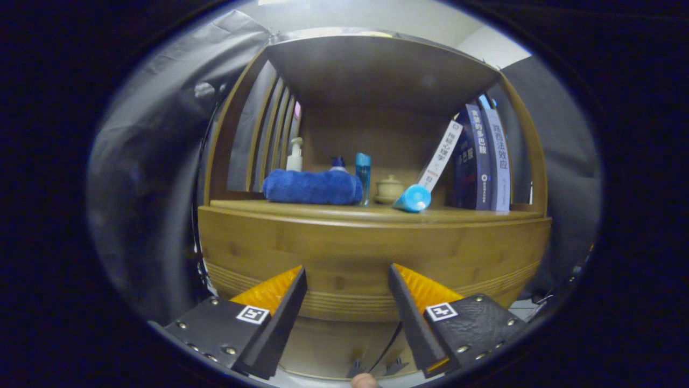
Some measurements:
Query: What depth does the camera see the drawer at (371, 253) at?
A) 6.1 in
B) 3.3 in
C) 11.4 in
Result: A
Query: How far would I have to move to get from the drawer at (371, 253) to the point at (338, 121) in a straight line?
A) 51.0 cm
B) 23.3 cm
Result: A
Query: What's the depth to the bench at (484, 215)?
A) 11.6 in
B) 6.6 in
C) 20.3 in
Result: B
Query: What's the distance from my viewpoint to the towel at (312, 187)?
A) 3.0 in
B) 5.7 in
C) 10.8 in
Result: C
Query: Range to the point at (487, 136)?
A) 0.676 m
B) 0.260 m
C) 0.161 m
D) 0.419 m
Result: B
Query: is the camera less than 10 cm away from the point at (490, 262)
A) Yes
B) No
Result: B
